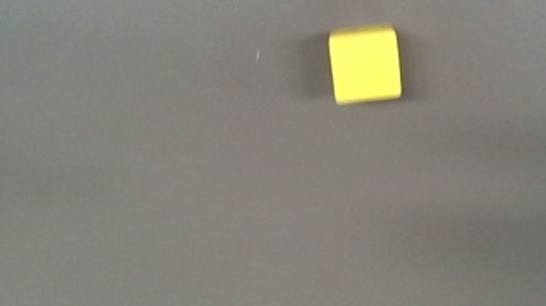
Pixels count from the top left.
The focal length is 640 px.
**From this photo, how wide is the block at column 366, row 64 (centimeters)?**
Roughly 5.3 centimeters.

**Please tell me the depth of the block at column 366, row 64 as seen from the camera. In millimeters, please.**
Roughly 487 millimeters.

